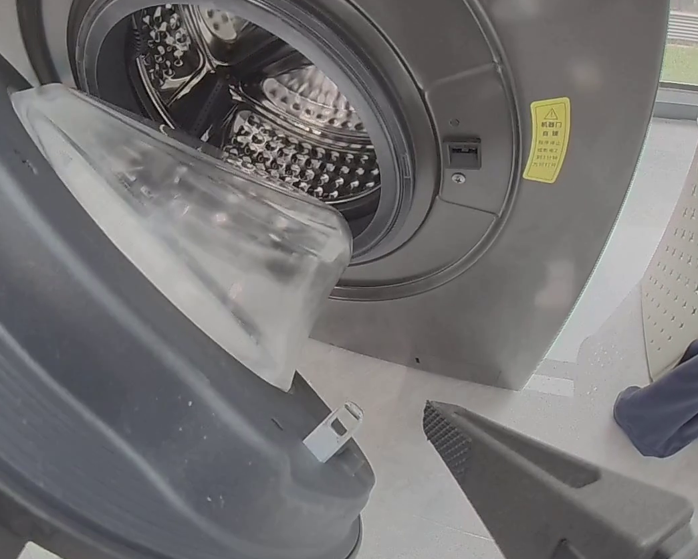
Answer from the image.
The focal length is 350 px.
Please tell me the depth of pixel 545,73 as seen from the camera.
13.6 centimetres

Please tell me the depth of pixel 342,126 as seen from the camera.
51.6 centimetres

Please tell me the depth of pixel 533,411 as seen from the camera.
52.8 centimetres

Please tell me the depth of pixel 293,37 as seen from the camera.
15.8 centimetres

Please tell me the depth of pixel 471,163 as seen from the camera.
20.2 centimetres

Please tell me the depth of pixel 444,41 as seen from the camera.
14.1 centimetres

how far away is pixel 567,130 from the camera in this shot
15.7 centimetres

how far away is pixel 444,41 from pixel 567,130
7.5 centimetres

